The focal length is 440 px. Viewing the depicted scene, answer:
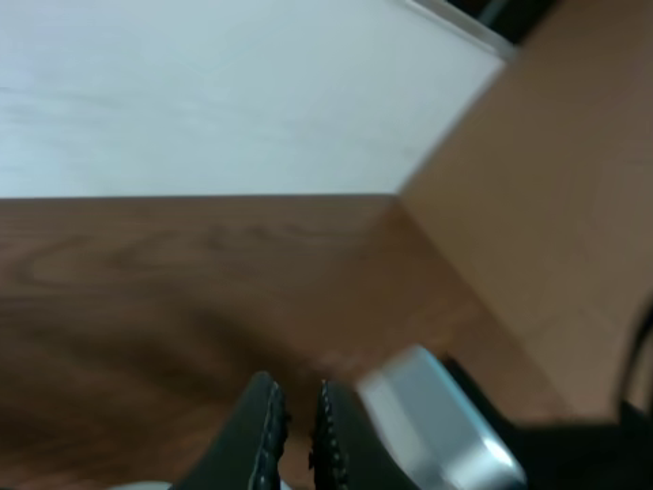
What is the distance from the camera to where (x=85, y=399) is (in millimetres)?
380

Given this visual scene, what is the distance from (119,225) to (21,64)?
211 mm

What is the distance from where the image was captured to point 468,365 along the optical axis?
756mm

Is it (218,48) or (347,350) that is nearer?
(218,48)

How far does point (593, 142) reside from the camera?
80.5cm

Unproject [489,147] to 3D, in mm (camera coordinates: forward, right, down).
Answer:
(920, 329, -198)

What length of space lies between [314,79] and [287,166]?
0.166 meters

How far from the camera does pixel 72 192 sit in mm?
519

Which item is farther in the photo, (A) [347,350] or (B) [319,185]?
(B) [319,185]

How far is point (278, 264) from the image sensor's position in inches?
25.98

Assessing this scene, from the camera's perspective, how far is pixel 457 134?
0.956 meters

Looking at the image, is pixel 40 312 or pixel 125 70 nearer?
pixel 40 312

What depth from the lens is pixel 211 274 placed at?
57.1 centimetres

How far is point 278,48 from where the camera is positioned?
54.6cm

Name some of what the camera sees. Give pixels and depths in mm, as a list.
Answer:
- white wall (132, 94): 471 mm

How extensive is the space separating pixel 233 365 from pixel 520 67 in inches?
30.34

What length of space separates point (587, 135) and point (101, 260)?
81.5 centimetres

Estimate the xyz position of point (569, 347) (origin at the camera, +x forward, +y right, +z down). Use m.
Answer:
(0.861, 0.458, 0.195)
